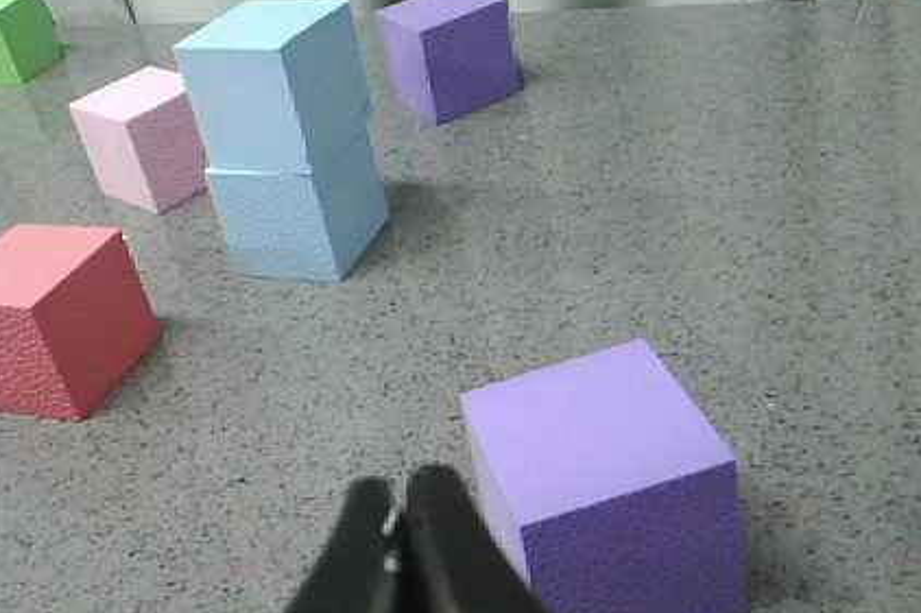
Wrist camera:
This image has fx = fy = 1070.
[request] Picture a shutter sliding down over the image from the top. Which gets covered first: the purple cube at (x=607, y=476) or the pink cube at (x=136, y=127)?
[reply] the pink cube
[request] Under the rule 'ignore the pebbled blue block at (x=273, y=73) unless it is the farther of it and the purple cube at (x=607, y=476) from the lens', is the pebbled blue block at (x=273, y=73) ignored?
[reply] no
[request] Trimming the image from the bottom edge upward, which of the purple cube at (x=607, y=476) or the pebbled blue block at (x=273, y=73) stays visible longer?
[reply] the pebbled blue block
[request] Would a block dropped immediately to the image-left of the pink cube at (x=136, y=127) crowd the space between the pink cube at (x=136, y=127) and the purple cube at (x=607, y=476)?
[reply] no
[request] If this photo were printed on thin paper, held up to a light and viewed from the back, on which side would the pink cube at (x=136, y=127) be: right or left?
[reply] right
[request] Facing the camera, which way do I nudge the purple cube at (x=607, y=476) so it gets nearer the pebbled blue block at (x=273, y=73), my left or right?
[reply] right
